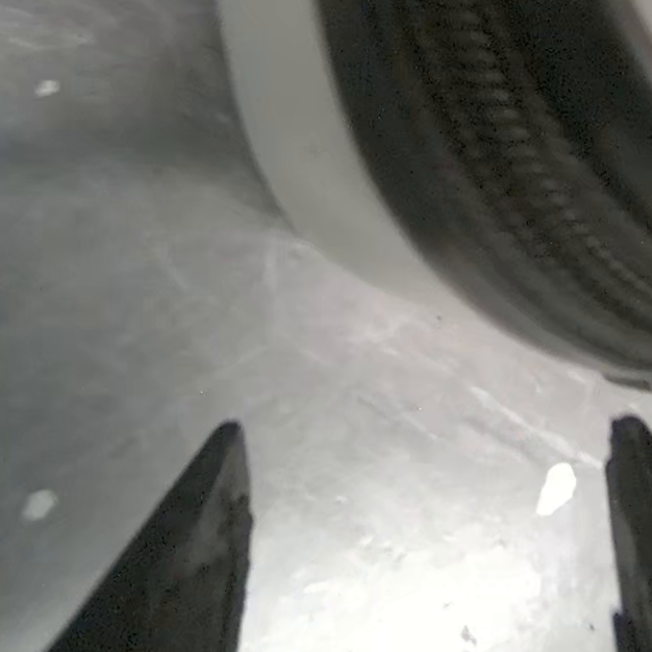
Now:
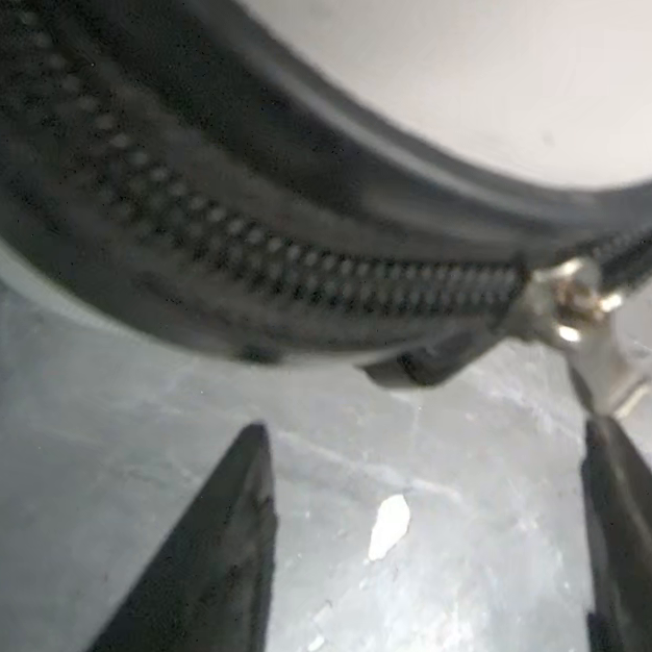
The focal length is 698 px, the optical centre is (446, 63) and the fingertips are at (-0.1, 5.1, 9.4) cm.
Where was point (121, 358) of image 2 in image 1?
[354, 299]
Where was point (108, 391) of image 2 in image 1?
[343, 324]
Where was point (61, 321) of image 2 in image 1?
[315, 262]
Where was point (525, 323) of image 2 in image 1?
out of view
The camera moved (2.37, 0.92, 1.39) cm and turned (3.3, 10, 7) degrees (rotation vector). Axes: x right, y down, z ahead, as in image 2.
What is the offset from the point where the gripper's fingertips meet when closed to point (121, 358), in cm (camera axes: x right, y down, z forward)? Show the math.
In image 1: (354, 299)
Lens distortion: small
Corrected for the turn = (354, 299) rotated by (-3.3, -10, -7) degrees = (257, 372)
Disparity in x = 257 - 121 = 136 px
Pixels from centre = 257 - 446 = -189 px
Depth = (focal length * move right - pixels from centre * move ahead) / disparity = (698 * 2.37 - (-189) * 1.39) / 136 = (1654.26 - (-262.71)) / 136 = 1916.97 / 136 = 14.1 cm
Right of the camera ≈ -6.5 cm
Down from the camera ≈ 5.5 cm
Offset = (right, down, depth) - fingertips = (-6.5, 5.5, 14.1) - (-0.1, 5.1, 9.4) = (-6.4, 0.4, 4.7) cm
Is that point where the fingertips would close? no
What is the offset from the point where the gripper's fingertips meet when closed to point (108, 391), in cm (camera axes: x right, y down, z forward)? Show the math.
In image 1: (343, 324)
Lens distortion: small
Corrected for the turn = (343, 324) rotated by (-3.3, -10, -7) degrees = (248, 401)
Disparity in x = 248 - 108 = 140 px
Pixels from centre = 248 - 446 = -198 px
Depth = (focal length * move right - pixels from centre * move ahead) / disparity = (698 * 2.37 - (-198) * 1.39) / 140 = (1654.26 - (-275.22)) / 140 = 1929.48 / 140 = 13.8 cm
Right of the camera ≈ -6.6 cm
Down from the camera ≈ 6.0 cm
Offset = (right, down, depth) - fingertips = (-6.6, 6.0, 13.8) - (-0.1, 5.1, 9.4) = (-6.5, 0.9, 4.4) cm
Is that point where the fingertips would close? no
